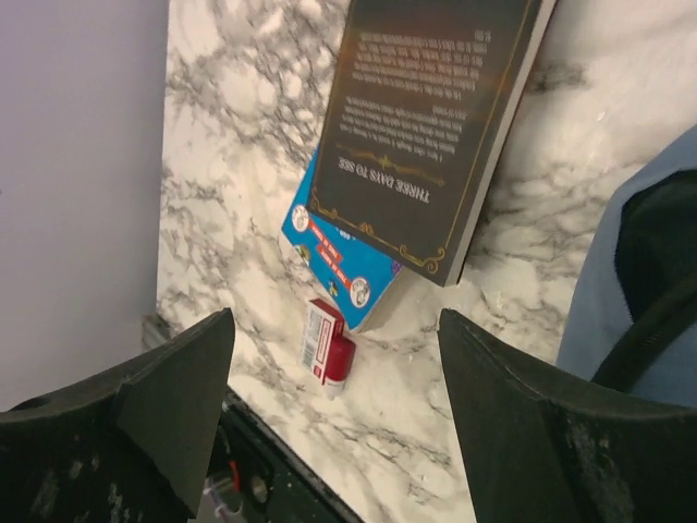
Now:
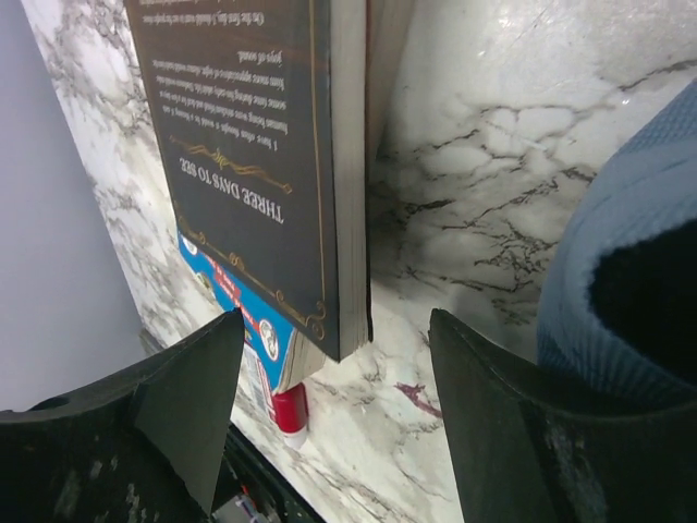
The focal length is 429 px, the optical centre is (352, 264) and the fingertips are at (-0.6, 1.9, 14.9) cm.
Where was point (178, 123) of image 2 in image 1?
[351, 137]
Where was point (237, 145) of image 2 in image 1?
[407, 156]
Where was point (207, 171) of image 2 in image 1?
[366, 168]
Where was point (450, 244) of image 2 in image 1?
[517, 234]
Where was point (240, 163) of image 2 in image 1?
[403, 166]
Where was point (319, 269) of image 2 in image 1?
[449, 228]
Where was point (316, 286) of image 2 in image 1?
[441, 239]
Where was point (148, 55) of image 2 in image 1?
[343, 94]
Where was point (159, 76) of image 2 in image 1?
[348, 108]
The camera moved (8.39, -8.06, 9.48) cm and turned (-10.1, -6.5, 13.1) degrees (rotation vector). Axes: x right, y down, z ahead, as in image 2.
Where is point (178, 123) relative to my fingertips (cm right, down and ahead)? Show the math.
Match in image 1: (351, 137)
Lens distortion: small
Without the rotation = (351, 137) rotated by (10.1, 6.5, -13.1) degrees = (361, 48)
Parallax in x = 361 - 178 = 183 px
Pixels from centre = 361 - 352 = 9 px
Depth = (focal length * move right - pixels from centre * move ahead) / parallax = (429 * 8.39 - 9 * 9.48) / 183 = (3599.31 - 85.32) / 183 = 3513.99 / 183 = 19.2 cm
Right of the camera = (x - centre x) * depth / focal length = (178 - 352) * 19.2 / 429 = -7.8 cm
Down from the camera = (y - centre y) * depth / focal length = (123 - 264) * 19.2 / 429 = -6.3 cm
From the fingertips = (right, down, depth) - fingertips = (-7.8, -6.3, 19.2) - (-0.6, 1.9, 14.9) = (-7.2, -8.2, 4.3) cm
Would the fingertips close on that exact spot? no
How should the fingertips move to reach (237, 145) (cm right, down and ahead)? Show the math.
Match in image 1: (407, 156)
Lens distortion: small
Without the rotation = (407, 156) rotated by (10.1, 6.5, -13.1) degrees = (425, 52)
Parallax in x = 425 - 237 = 188 px
Pixels from centre = 425 - 352 = 73 px
Depth = (focal length * move right - pixels from centre * move ahead) / parallax = (429 * 8.39 - 73 * 9.48) / 188 = (3599.31 - 692.04) / 188 = 2907.27 / 188 = 15.5 cm
Right of the camera = (x - centre x) * depth / focal length = (237 - 352) * 15.5 / 429 = -4.2 cm
Down from the camera = (y - centre y) * depth / focal length = (145 - 264) * 15.5 / 429 = -4.3 cm
From the fingertips = (right, down, depth) - fingertips = (-4.2, -4.3, 15.5) - (-0.6, 1.9, 14.9) = (-3.6, -6.2, 0.6) cm
Would the fingertips close on that exact spot? no
